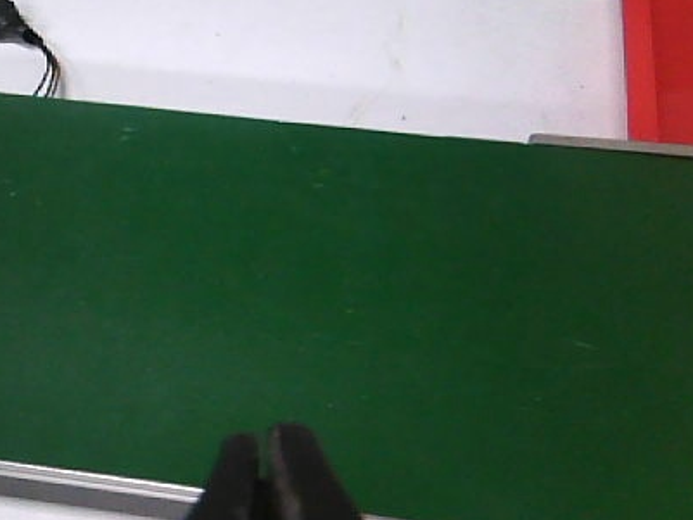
Question: Could you estimate how far the surface at (189, 166) is from the camera, in cm? A rough figure will do.
Answer: 33 centimetres

Question: Could you estimate how far the surface at (393, 336) is from the camera, in cm? A rough figure will do.
Answer: 30 centimetres

Question: Could you estimate how far the surface at (170, 140) is from the camera, in cm? A rough figure will do.
Answer: 33 centimetres

Question: Could you estimate how far the surface at (90, 47) is from the camera, in cm? A rough figure will do.
Answer: 44 centimetres

Question: Could you estimate how far the surface at (318, 158) is from the camera, in cm? A rough figure will do.
Answer: 33 centimetres

Question: Could you estimate how far the surface at (279, 339) is from the camera, in cm? A rough figure will do.
Answer: 30 centimetres

Question: What distance is the surface at (33, 142) from the camera at, in cm? A rough figure will do.
Answer: 33 centimetres

Question: The surface at (318, 158) from the surface at (33, 142), distance, in cm? A rough figure will do.
Answer: 11 centimetres

